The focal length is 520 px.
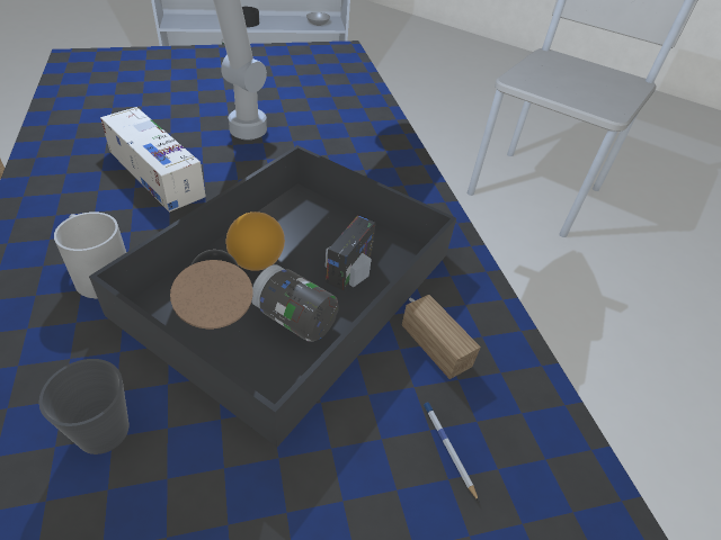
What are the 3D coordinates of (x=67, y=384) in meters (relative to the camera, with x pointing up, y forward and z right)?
(-0.119, 0.526, -0.306)

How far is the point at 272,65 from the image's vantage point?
125.1 cm

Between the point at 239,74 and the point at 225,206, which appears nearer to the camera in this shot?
the point at 225,206

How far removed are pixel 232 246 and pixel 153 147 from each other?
0.269 meters

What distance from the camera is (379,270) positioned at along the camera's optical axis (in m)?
0.773

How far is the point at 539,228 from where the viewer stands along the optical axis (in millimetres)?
1947

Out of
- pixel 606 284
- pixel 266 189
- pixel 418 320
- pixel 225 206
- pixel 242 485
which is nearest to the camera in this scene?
pixel 242 485

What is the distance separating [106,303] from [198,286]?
4.71 inches

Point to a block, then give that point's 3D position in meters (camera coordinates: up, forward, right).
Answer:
[439, 336], at (-0.083, 0.644, 0.097)

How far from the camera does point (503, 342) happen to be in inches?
27.57

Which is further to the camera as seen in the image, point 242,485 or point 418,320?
point 418,320

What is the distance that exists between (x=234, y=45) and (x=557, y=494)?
81.9cm

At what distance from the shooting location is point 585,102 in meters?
1.683

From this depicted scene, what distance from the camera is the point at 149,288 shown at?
70.7 centimetres

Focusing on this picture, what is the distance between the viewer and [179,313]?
609 millimetres

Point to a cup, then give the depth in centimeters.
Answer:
(83, 402), 55.2 centimeters

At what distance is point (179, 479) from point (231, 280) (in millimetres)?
237

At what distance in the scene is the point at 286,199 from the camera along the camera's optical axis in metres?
0.876

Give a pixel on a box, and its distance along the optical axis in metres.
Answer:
(349, 251), 0.699 metres

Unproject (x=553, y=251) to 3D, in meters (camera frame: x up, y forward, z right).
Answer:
(0.066, 1.862, 0.682)
